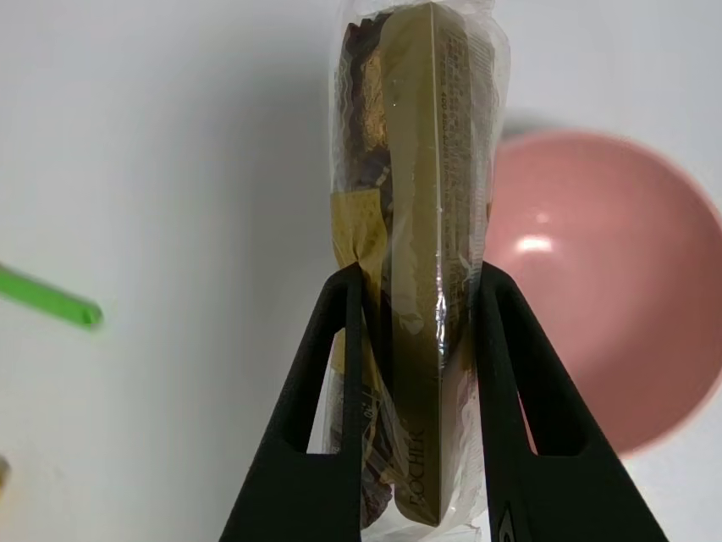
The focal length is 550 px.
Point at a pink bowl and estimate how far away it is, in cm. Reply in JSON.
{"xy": [608, 238], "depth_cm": 29.6}
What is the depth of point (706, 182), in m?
0.313
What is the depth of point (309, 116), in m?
0.338
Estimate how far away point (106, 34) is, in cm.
35.5
